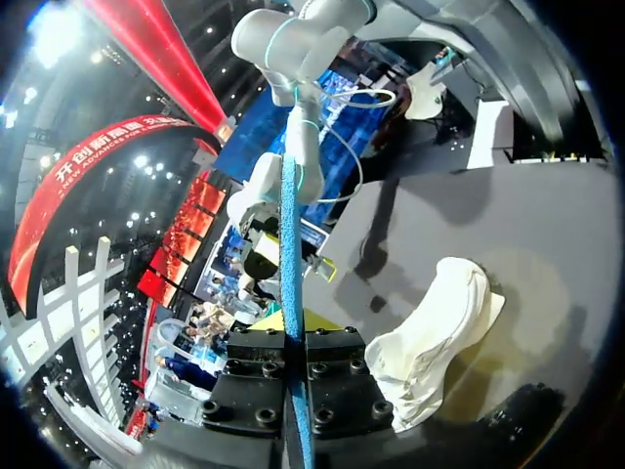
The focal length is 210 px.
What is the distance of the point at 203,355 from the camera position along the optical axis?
3745 mm

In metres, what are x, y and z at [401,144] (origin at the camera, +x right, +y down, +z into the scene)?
(1.352, -1.262, 2.491)

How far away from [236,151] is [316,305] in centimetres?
203.6

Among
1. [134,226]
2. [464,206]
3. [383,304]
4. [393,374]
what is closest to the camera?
[393,374]

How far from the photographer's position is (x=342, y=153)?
2.417m

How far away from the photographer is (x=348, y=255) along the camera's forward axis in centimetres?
72.4

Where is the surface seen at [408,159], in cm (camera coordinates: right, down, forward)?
(122.7, -88.3, 213.5)

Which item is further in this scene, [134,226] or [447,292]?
[134,226]

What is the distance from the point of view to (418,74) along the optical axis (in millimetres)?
1229

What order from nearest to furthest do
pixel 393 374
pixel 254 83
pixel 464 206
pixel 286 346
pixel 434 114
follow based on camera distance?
pixel 286 346 → pixel 393 374 → pixel 464 206 → pixel 434 114 → pixel 254 83

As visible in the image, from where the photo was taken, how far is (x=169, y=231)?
507.0 cm

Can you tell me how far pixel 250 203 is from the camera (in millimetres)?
418

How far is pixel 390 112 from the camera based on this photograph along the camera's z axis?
292.6cm

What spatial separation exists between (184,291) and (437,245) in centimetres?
619.6

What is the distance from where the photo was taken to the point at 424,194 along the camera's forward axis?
1.536 ft

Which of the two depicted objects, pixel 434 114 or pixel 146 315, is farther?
pixel 146 315

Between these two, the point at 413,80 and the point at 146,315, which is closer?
the point at 413,80

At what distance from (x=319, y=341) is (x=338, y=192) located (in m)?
2.486

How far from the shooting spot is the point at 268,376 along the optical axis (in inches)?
2.54

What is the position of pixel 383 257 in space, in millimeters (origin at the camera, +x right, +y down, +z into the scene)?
(206, 62, 520)

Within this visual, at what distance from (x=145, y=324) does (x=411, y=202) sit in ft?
22.725

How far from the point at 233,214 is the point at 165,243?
19.725 ft

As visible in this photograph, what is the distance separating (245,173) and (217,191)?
11.880 ft
